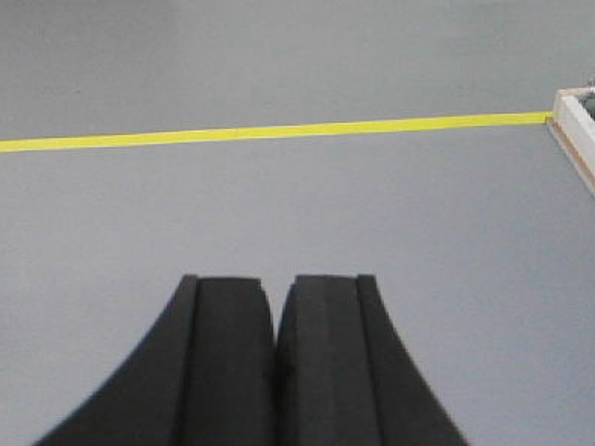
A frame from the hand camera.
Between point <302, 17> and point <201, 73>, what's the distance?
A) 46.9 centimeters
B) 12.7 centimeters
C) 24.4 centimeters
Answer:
A
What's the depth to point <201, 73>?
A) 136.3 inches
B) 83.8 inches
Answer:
B
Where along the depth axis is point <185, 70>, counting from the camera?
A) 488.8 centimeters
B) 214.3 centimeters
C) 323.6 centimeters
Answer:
B
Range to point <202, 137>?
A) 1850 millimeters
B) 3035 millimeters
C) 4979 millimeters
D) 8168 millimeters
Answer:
A
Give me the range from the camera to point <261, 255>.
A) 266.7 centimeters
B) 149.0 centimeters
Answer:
B
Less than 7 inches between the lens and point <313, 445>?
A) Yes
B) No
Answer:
A
